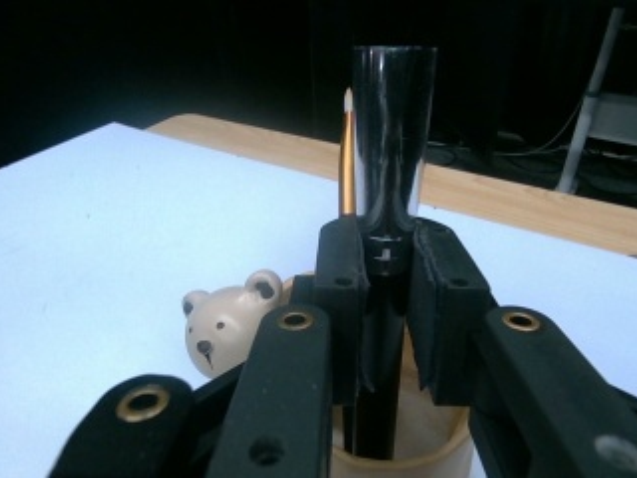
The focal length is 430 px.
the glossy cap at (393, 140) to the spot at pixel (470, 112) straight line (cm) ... 167.8
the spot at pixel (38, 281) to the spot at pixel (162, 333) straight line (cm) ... 11.1
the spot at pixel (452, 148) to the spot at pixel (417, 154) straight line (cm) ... 183.8
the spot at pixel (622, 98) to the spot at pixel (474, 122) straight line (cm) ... 47.2
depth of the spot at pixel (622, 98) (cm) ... 126.7
